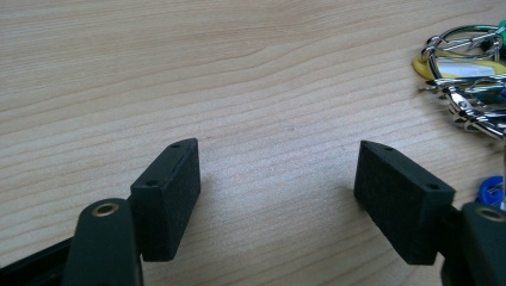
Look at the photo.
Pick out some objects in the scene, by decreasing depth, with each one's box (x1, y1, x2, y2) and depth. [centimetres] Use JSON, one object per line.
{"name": "yellow key tag", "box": [412, 56, 506, 80], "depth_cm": 13.6}
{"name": "silver metal keyring", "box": [420, 25, 506, 139], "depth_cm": 12.0}

